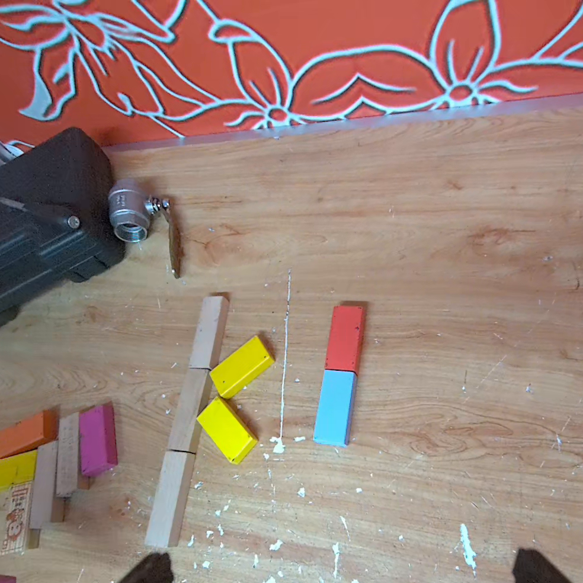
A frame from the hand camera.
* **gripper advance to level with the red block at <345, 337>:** 278 mm
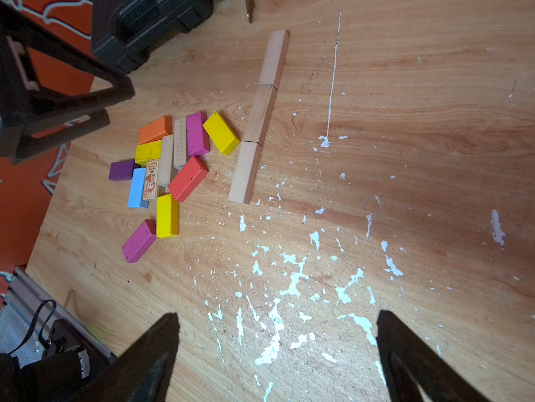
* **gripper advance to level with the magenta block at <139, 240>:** 212 mm
